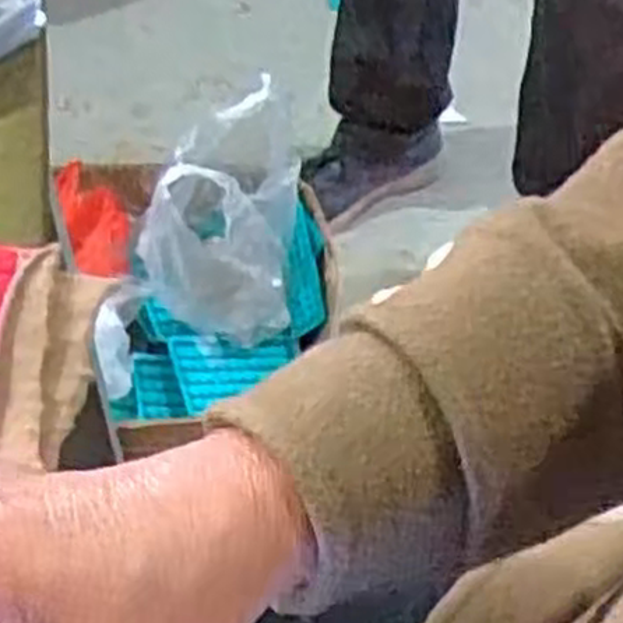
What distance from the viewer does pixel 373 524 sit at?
0.845 ft

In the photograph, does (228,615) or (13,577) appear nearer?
(13,577)

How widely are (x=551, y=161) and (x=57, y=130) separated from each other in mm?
720

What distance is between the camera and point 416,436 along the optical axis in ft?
0.857

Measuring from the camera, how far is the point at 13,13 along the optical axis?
0.516 metres

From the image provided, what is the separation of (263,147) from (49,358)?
1.790ft

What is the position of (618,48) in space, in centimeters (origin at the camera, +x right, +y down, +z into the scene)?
(28.4, -24.2, 102.3)

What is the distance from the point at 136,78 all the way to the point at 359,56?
1.355 feet

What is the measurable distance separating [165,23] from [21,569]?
1.442m

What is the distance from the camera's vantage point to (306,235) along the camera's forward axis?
3.342ft

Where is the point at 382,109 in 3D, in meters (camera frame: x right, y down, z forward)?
(0.085, -0.243, 1.331)

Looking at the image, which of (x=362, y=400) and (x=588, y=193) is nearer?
(x=362, y=400)

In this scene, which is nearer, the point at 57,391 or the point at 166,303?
the point at 57,391

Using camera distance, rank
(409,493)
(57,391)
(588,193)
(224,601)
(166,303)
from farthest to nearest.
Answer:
(166,303)
(57,391)
(588,193)
(409,493)
(224,601)

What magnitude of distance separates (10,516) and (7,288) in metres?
0.213

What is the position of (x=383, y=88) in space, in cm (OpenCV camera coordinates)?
(8.5, -26.3, 130.8)

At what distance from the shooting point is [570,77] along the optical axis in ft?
3.438

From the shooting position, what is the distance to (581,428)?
0.283m

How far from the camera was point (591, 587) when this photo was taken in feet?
1.398

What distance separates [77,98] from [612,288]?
130.6 centimetres

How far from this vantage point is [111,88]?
1.549 metres

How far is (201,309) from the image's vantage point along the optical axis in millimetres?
956

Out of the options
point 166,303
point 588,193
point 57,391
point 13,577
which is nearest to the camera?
point 13,577
